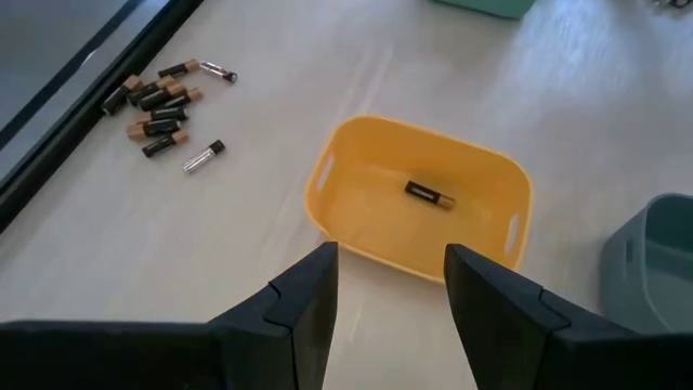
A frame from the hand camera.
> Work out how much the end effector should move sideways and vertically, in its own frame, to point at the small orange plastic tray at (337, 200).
Shift 2.2 cm to the left and 5.2 cm down.
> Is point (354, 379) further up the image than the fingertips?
No.
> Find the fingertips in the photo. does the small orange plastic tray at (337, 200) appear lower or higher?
The small orange plastic tray at (337, 200) is higher in the photo.
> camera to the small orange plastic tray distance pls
30.8 cm, roughly.
